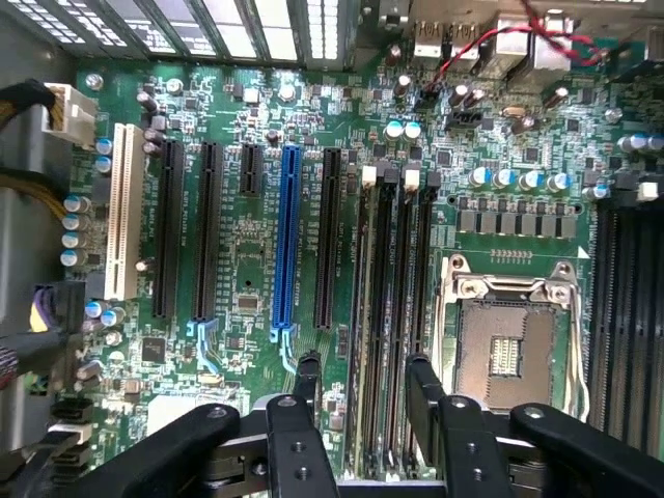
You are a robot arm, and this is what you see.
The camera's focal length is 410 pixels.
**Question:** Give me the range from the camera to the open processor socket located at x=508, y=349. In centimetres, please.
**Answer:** 21.0 centimetres

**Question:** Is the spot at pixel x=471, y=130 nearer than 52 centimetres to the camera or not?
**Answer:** yes

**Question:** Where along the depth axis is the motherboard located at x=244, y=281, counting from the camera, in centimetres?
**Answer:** 21.1 centimetres

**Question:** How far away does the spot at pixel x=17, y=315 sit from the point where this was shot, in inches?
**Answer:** 7.4 inches

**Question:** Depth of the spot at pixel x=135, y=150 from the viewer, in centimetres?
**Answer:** 19.7 centimetres

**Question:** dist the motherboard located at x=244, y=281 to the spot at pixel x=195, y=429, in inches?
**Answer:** 4.8 inches

